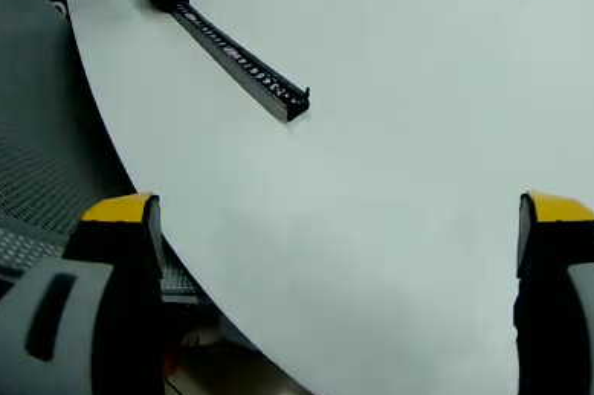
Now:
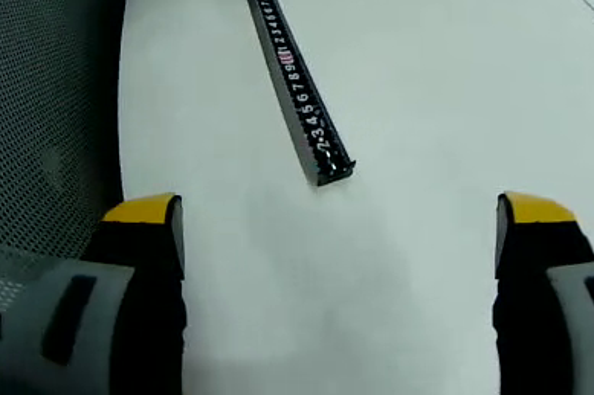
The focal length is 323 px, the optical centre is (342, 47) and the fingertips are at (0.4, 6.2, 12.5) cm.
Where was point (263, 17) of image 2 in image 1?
[203, 34]
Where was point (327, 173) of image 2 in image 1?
[293, 109]
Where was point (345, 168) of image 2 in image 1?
[303, 99]
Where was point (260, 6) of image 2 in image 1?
[197, 28]
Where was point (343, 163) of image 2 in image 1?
[300, 96]
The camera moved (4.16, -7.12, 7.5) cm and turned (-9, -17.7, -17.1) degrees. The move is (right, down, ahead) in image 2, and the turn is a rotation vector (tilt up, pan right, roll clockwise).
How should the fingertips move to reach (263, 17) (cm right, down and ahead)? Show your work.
Match in image 1: (203, 34)
Lens distortion: too large to triangulate
Depth: about 27.9 cm
Right of the camera: about -7.0 cm
Down from the camera: about -2.7 cm
From the fingertips = (right, down, depth) - fingertips = (-7.0, -2.7, 27.9) - (0.4, 6.2, 12.5) = (-7.4, -8.9, 15.4) cm
Between the fingers? no
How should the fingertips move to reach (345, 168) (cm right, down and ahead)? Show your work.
Match in image 1: (303, 99)
Lens distortion: small
Without the rotation = (303, 99) rotated by (9, 17.7, 17.1) degrees = (396, 50)
Disparity in y = 50 - 168 = -118 px
Pixels from centre = 50 - 47 = 3 px
Depth = (focal length * move down - pixels from centre * move ahead) / disparity = (323 * (-7.12) - 3 * 7.5) / (-118) = (-2299.76 - 22.5) / (-118) = -2322.26 / (-118) = 19.7 cm
Right of the camera: about 0.2 cm
Down from the camera: about 7.8 cm
From the fingertips = (right, down, depth) - fingertips = (0.2, 7.8, 19.7) - (0.4, 6.2, 12.5) = (-0.2, 1.6, 7.2) cm
Between the fingers? no
